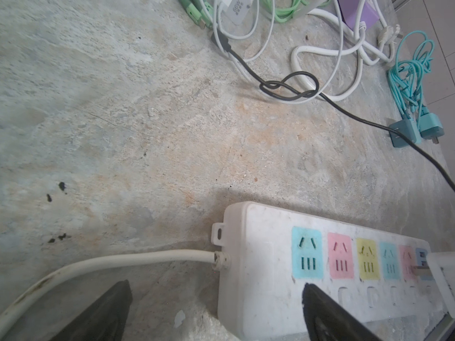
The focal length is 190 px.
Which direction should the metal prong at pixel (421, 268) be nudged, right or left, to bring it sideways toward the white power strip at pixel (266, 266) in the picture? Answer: left
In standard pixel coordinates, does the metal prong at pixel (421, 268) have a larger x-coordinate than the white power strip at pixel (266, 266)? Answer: yes
